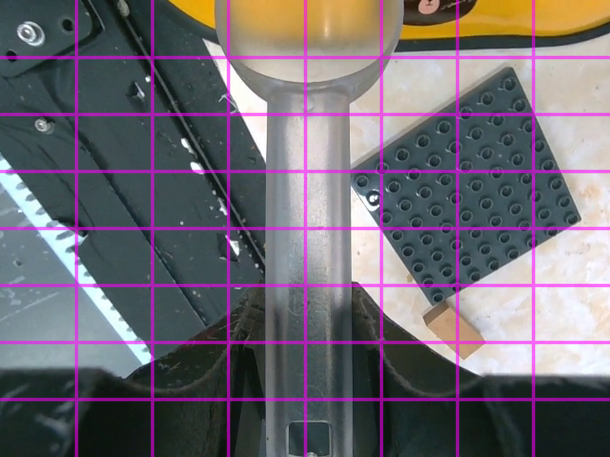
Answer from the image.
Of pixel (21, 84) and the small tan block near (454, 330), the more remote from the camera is the small tan block near (454, 330).
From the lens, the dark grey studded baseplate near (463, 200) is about 28.9 cm away.
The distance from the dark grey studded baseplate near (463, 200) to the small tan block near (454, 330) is 11.0 cm.
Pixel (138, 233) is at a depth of 29.9 cm.
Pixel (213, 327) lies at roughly 9.8 cm from the camera.
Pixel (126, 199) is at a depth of 29.1 cm.
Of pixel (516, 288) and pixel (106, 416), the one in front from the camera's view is pixel (106, 416).
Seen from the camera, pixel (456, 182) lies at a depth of 28.4 cm.
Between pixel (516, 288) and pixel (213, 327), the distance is 30.1 cm.
